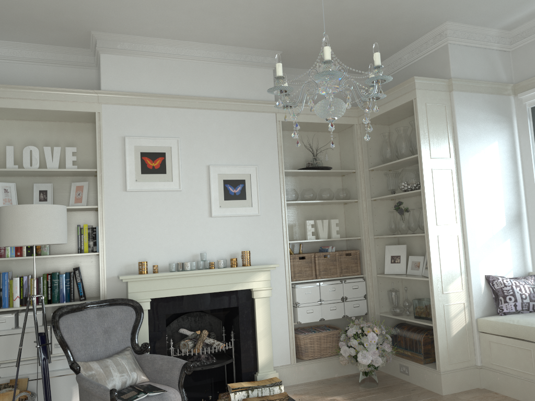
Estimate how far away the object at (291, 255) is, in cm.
493.1
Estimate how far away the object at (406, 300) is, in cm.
484.4
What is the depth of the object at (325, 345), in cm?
487.8
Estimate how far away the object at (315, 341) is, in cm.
484.6
